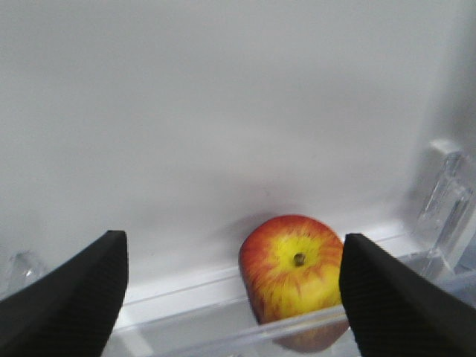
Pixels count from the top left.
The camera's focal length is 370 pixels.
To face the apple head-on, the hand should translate 3.1 cm to the right and 5.4 cm down.
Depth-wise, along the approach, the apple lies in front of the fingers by 6.5 cm.
